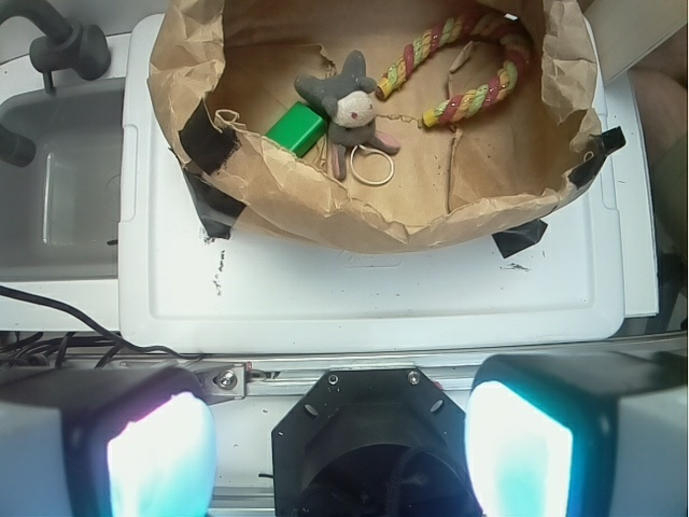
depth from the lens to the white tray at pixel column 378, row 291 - 287 millimeters
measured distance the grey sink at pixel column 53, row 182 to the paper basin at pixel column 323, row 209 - 365 millimeters
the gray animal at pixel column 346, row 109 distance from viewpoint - 253 millimeters
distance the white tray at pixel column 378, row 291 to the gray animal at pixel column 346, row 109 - 140 millimeters
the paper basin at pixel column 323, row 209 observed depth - 162 millimeters
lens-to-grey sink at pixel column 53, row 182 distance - 366 millimeters
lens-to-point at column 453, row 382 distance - 281 millimeters
